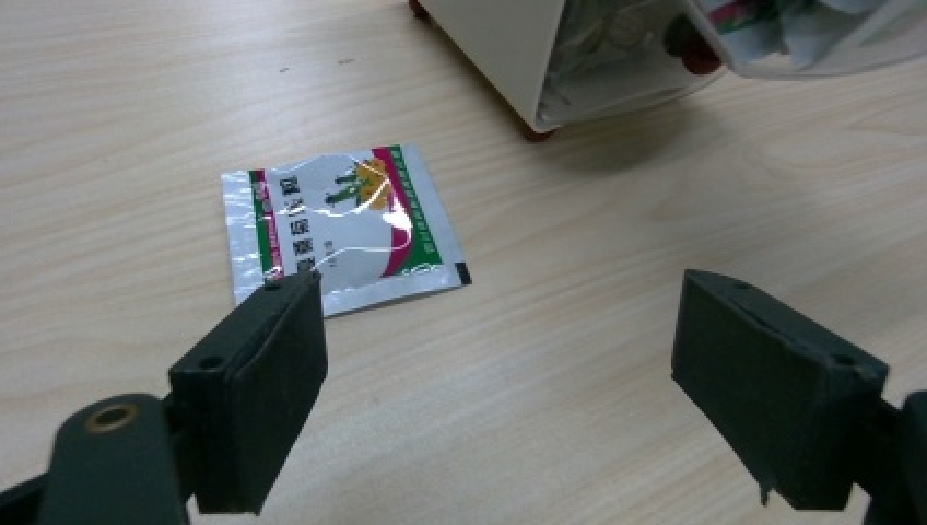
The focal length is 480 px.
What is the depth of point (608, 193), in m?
0.218
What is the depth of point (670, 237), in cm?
20.7
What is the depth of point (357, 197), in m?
0.187
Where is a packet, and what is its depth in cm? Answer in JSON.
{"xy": [339, 215], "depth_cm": 18.4}
